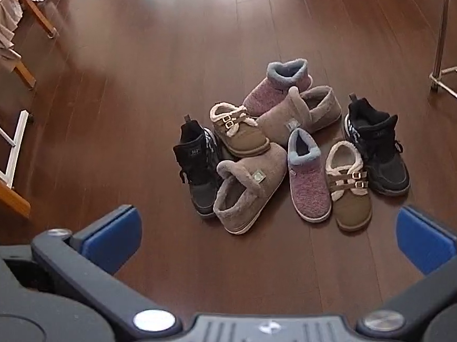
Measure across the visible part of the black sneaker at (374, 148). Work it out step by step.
Physical size ≈ 26.5 cm
Endpoints: (365, 98), (384, 194)
Size in pixels = √((384 − 365)² + (194 − 98)²) = 98 px
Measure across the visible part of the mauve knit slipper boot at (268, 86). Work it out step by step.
Physical size ≈ 22.9 cm
Endpoints: (243, 101), (307, 65)
Size in pixels = √((307 − 243)² + (101 − 65)²) = 73 px
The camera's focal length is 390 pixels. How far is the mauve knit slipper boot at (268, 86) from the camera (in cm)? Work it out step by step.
Distance = focal length × physical size / size in pixels = 390 × 22.9 / 73 = 122.3 cm
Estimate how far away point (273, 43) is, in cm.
145.1
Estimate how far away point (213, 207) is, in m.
0.971
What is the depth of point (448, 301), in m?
0.063
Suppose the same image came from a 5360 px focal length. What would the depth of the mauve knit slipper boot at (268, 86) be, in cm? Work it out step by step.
Distance = focal length × physical size / size in pixels = 5360 × 22.9 / 73 = 1681.4 cm
